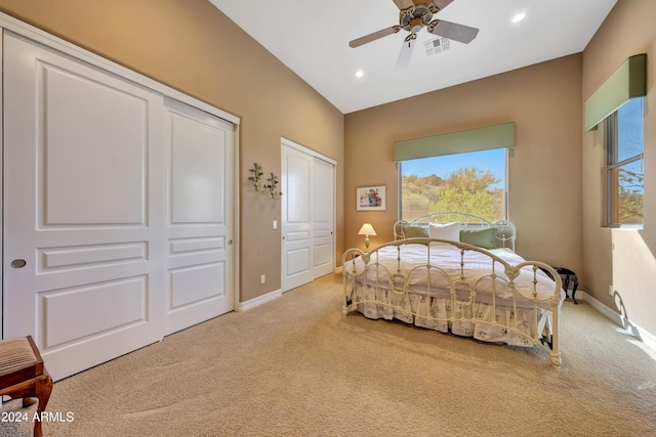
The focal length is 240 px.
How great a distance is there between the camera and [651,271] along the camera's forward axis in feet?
7.20

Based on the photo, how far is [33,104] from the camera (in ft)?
5.42

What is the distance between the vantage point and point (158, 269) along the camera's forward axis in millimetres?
2324

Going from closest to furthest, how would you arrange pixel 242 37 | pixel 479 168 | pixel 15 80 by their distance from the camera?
pixel 15 80, pixel 242 37, pixel 479 168

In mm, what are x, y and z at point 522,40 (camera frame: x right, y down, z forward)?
(2583, -2372, 3244)

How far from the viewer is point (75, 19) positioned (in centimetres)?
180

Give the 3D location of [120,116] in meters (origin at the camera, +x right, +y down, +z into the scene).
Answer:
(-1.76, -0.87, 2.07)

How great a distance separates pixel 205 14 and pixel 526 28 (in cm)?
382

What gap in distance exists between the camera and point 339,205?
5.35 m

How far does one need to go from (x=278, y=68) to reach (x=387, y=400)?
416 cm

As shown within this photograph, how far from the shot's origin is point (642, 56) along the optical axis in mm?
2297

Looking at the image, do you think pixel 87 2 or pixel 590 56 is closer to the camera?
pixel 87 2

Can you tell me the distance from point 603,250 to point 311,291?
3863 mm

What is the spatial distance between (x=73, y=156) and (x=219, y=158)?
128 centimetres

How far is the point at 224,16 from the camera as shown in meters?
2.86

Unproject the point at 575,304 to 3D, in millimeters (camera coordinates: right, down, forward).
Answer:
(3328, 1158, 3279)

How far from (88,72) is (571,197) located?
19.0ft

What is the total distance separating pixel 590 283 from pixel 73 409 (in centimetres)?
543

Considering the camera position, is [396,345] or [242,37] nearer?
[396,345]

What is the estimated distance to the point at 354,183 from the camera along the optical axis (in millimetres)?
5406

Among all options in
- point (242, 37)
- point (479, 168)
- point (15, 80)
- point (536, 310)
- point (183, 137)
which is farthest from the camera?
point (479, 168)

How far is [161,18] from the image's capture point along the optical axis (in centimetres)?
228
